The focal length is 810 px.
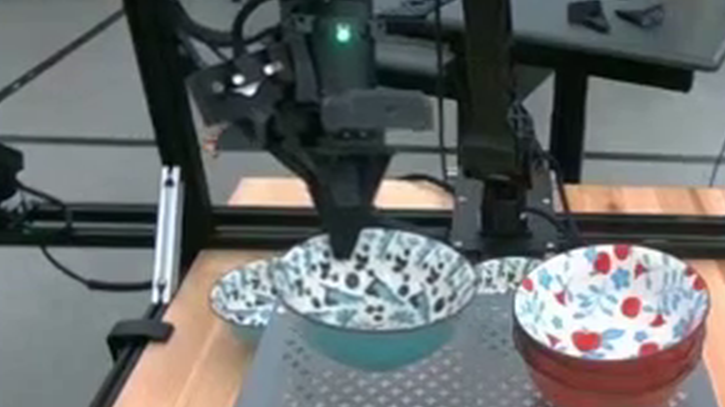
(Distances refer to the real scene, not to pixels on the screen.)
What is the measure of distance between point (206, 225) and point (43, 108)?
2.897 m

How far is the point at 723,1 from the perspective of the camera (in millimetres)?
1321

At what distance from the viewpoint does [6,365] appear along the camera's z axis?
2177 mm

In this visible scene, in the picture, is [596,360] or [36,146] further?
[36,146]

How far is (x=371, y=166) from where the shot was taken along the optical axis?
0.516 meters

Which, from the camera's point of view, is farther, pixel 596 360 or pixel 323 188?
pixel 323 188

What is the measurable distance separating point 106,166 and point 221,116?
279.7 centimetres

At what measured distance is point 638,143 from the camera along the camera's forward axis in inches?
118.99

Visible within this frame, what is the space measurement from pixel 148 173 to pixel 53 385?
3.717 feet

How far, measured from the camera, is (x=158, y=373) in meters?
0.811

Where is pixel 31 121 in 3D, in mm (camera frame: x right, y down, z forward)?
(-1279, -308, 3557)

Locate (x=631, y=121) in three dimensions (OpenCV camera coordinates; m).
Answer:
(1.088, -0.339, 3.203)

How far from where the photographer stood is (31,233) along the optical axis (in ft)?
3.423

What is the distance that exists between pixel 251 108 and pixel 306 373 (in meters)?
0.185

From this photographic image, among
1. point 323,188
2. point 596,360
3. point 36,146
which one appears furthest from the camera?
point 36,146

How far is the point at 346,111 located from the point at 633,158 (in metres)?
2.671

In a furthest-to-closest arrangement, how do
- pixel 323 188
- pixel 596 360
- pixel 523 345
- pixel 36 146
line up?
pixel 36 146 → pixel 323 188 → pixel 523 345 → pixel 596 360

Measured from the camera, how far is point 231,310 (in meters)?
0.793

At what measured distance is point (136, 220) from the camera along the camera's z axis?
104.0 centimetres

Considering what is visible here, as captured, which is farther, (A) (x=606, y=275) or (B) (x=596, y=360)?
(A) (x=606, y=275)

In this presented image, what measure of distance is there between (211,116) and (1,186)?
0.624 m

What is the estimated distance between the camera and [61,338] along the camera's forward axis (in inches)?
89.03

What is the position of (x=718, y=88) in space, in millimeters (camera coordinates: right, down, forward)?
(1580, -522, 3459)
